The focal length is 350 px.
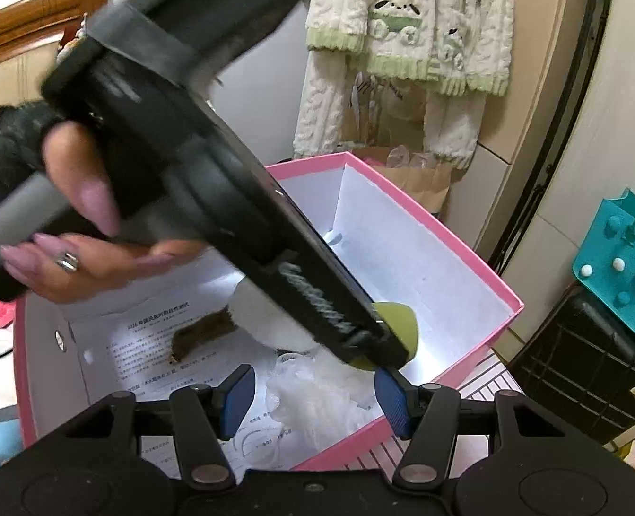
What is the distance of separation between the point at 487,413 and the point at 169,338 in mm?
251

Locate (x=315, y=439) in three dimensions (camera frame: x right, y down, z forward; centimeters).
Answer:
(-0.1, 10.9, 19.3)

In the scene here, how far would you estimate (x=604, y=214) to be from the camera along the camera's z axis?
1.615 ft

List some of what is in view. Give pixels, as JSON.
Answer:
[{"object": "crumpled white mesh puff", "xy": [318, 400]}]

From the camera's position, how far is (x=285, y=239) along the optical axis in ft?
0.29

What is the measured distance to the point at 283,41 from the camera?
1.14 metres

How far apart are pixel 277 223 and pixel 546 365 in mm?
808

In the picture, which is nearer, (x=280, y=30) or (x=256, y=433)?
(x=256, y=433)

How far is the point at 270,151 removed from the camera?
1.46m

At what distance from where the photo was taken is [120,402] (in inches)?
3.14

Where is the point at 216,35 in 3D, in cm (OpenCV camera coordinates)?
(-2.5, -5.7, 7.4)

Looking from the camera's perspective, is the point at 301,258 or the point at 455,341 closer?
the point at 301,258

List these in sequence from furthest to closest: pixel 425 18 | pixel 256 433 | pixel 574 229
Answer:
pixel 574 229, pixel 425 18, pixel 256 433

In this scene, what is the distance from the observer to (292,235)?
87 millimetres

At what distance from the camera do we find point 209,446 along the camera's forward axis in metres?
0.07

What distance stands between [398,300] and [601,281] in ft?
1.81

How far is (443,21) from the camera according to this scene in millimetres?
659

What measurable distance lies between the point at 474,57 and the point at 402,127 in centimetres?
47.7
